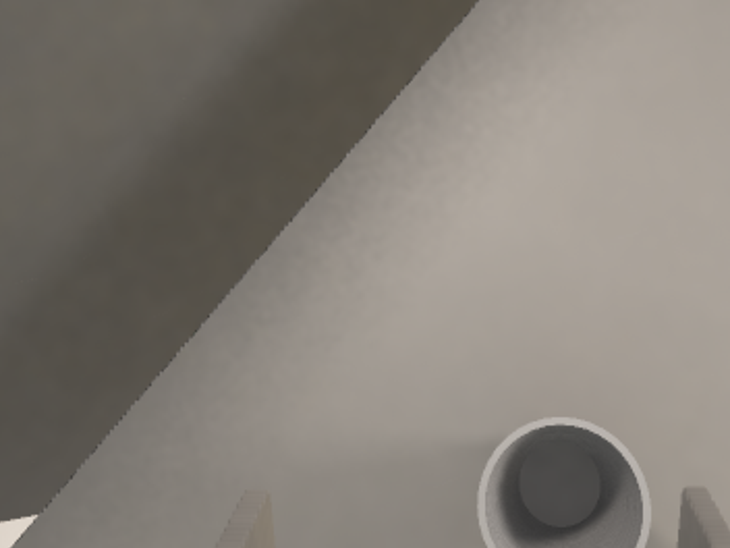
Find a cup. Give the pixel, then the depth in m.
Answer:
(565,509), 0.343 m

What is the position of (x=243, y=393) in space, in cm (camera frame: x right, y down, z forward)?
(-6.7, 6.8, 40.5)

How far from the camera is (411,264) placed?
39.4 centimetres

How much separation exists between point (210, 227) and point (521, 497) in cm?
48.1

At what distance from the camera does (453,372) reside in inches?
14.79

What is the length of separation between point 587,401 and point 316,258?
0.177m

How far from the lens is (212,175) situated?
0.676 metres

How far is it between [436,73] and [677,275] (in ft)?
0.626

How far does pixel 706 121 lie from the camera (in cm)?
36.4

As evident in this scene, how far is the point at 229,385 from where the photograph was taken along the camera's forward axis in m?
0.409

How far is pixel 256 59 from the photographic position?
2.004 feet

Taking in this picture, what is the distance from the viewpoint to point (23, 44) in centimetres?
44.8

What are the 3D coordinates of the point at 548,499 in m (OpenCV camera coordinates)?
(0.096, 0.117, 0.346)

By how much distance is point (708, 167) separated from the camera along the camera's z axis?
0.359m

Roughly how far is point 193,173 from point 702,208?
0.460 m
